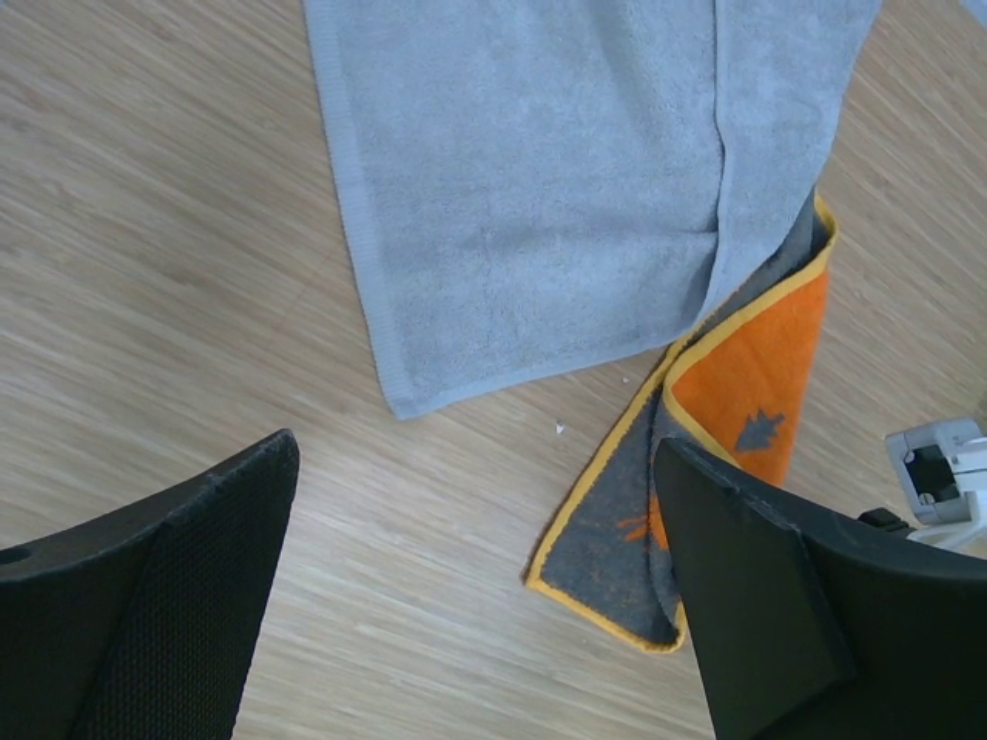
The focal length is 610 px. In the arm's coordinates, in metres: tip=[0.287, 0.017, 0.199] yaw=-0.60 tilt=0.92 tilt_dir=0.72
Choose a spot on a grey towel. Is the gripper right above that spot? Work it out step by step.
Grey towel: at (566, 176)
Where the gripper would land: (374, 409)
Gap right in the picture ≈ 0.111 m
Gap up in the picture ≈ 0.135 m
Picture right, in the arm's axes = (cos(yaw), sin(yaw)) = (cos(-0.60), sin(-0.60)) = (0.825, -0.565)
Picture up, in the arm's axes = (-sin(yaw), cos(yaw)) = (0.565, 0.825)
Move = gap right × picture right + gap up × picture up = 0.111 × (0.825, -0.565) + 0.135 × (0.565, 0.825) = (0.168, 0.049) m
Goal = tip + move = (0.287, 0.017) + (0.168, 0.049) = (0.455, 0.066) m
Length of the move = √(0.168² + 0.049²) = 0.175 m
Lined up (within 0.02 m)? 0.175 ≥ 0.02, so no
